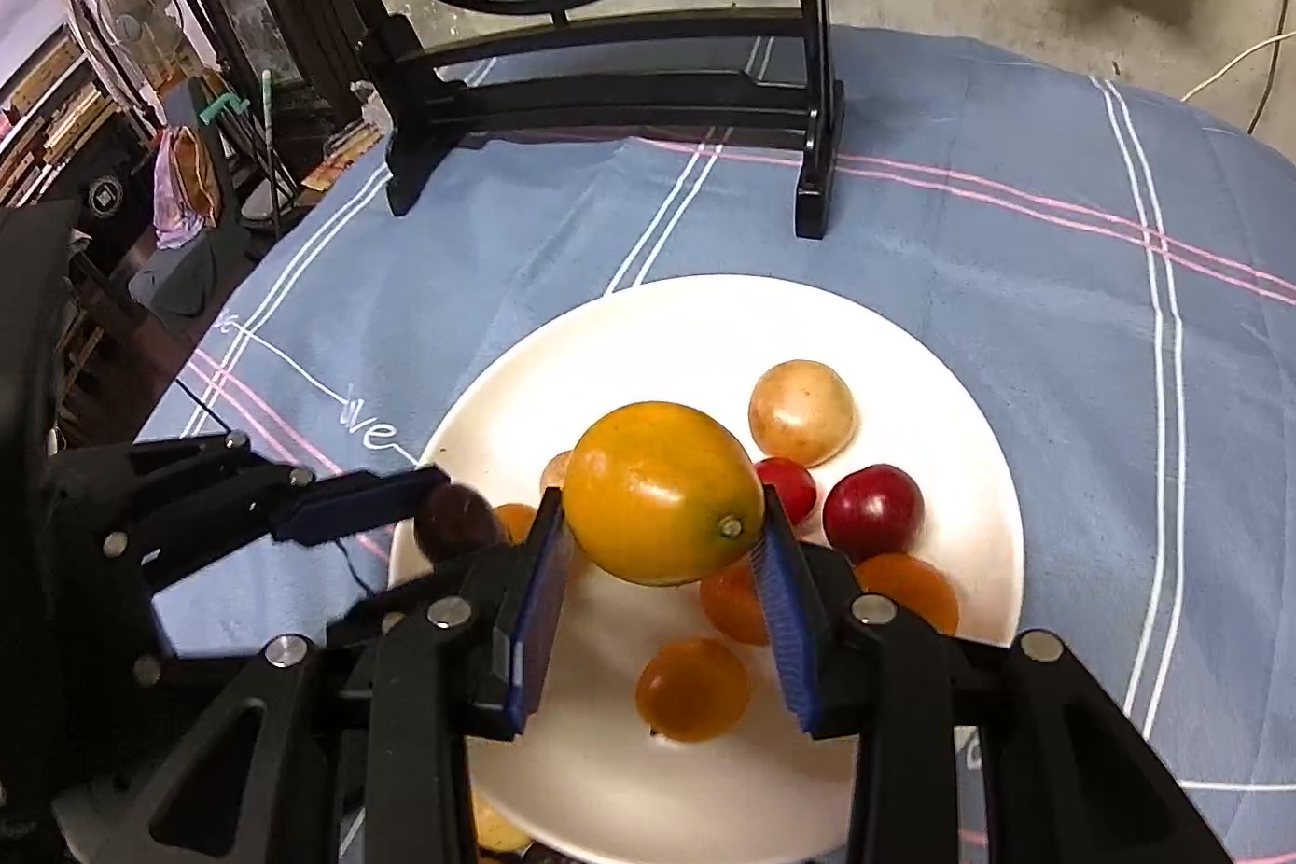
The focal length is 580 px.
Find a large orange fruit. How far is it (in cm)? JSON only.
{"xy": [665, 493], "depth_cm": 9.3}
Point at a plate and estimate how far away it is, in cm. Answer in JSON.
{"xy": [953, 383], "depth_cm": 21.3}
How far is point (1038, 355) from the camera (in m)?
0.24
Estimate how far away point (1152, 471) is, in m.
0.18
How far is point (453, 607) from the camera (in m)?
0.08
